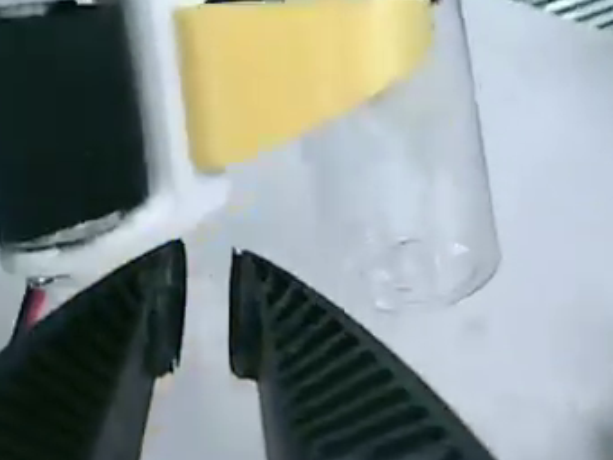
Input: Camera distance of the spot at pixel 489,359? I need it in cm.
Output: That's 32.2 centimetres.
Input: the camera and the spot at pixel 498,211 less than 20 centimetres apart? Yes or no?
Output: No
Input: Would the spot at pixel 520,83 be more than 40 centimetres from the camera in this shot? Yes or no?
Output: Yes
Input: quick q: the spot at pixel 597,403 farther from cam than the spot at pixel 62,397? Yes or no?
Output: Yes
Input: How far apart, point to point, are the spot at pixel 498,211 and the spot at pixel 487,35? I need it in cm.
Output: That's roughly 19.8 centimetres.
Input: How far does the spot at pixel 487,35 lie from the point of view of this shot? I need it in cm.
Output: The spot at pixel 487,35 sits about 54.7 centimetres away.
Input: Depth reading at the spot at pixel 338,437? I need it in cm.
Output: It's roughly 9.5 centimetres from the lens.
